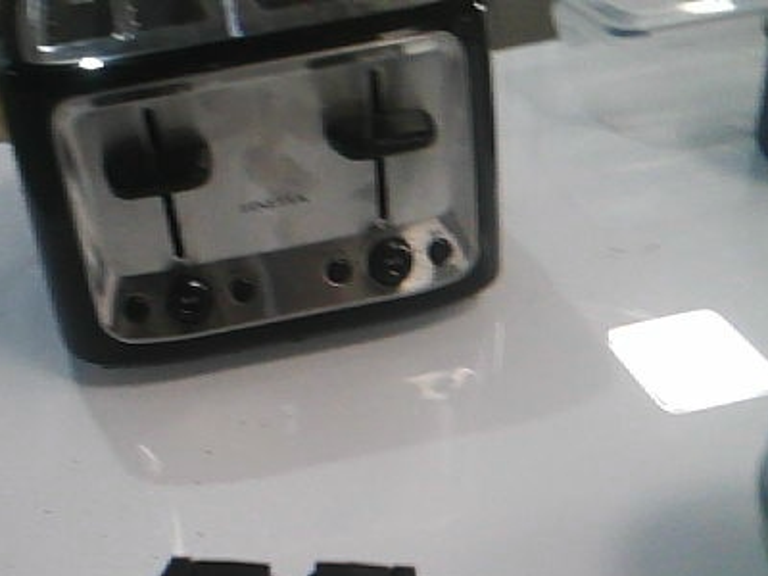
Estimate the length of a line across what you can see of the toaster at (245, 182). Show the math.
Real span ≈ 25.3 cm
Edge pixels: (22, 182), (494, 182)
Apparent span = 494 - 22 = 472 px
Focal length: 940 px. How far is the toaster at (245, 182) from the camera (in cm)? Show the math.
Depth = focal length × real span / apparent span = 940 × 25.3 / 472 = 50.4 cm
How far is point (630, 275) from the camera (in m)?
0.582
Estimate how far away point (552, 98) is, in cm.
81.6
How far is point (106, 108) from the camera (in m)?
0.466
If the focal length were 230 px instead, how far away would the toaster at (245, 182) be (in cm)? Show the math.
Depth = focal length × real span / apparent span = 230 × 25.3 / 472 = 12.3 cm
